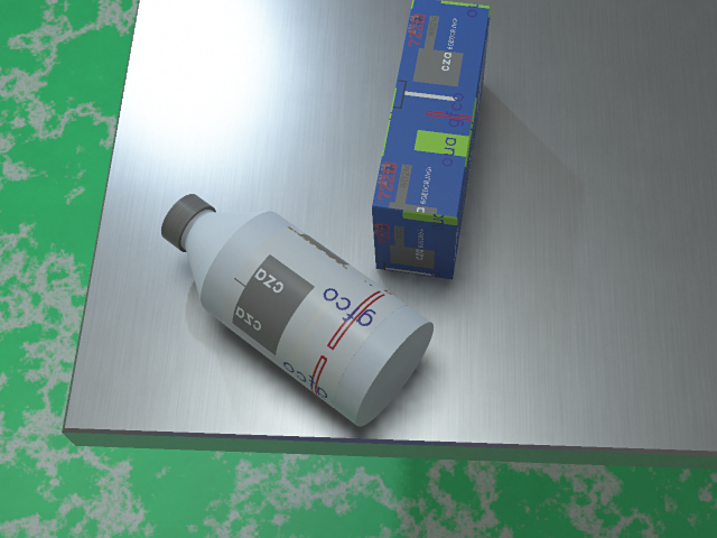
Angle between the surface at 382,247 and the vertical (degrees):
0
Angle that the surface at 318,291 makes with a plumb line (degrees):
86
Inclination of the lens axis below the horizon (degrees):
64
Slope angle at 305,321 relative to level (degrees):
25
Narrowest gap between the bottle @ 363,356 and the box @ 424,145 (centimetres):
2.0
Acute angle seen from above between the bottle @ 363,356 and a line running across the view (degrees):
39
